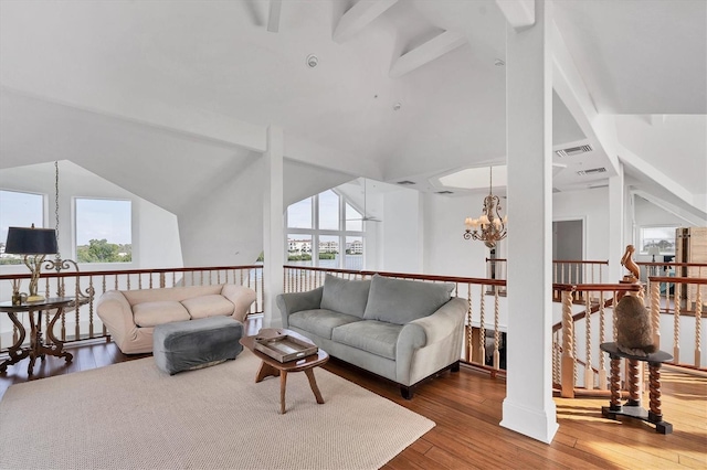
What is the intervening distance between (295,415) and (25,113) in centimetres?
421

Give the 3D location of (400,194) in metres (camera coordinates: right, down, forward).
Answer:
(1.37, -1.18, 9.50)

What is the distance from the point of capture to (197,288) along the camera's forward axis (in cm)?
460

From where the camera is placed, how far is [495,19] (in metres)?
2.65

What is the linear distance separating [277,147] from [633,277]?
437 cm

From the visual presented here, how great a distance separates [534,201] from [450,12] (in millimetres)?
1988

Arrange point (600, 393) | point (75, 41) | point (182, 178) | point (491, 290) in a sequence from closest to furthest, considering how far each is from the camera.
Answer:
point (600, 393), point (75, 41), point (182, 178), point (491, 290)

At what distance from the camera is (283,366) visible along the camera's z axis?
7.57ft

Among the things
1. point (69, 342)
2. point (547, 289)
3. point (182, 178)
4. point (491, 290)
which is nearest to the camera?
point (547, 289)

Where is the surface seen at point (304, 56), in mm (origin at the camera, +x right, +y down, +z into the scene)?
(-619, -2248, 4094)

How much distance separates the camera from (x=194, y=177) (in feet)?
17.1

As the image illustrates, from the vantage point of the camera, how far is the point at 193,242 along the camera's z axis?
6.25 m

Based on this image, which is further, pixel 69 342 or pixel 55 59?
pixel 69 342

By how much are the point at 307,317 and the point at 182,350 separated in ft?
4.10

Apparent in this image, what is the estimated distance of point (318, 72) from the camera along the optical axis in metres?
4.35

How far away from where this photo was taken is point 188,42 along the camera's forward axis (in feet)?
11.6

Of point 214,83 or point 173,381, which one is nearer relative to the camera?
point 173,381

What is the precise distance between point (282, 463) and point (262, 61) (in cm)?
410

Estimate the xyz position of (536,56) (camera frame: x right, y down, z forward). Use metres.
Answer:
(1.20, -1.17, 2.13)

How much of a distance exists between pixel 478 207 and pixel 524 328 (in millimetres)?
6349

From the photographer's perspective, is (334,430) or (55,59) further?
(55,59)

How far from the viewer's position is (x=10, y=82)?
3.04 metres

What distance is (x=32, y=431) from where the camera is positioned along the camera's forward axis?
2.12 m
